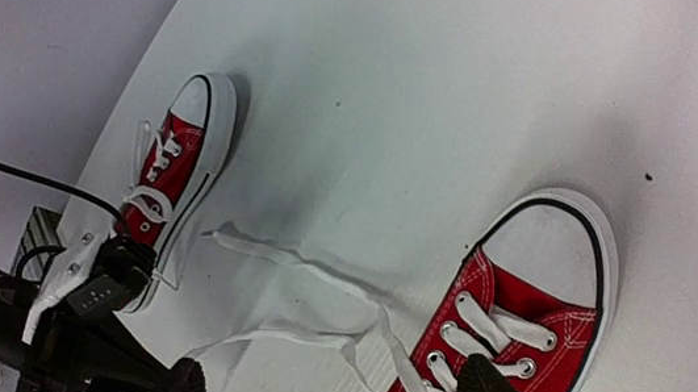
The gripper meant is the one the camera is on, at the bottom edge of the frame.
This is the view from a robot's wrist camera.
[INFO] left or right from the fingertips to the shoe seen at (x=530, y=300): right
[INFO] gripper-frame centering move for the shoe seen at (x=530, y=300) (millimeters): right by 92, down by 62
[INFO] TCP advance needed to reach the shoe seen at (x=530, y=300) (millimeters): 80
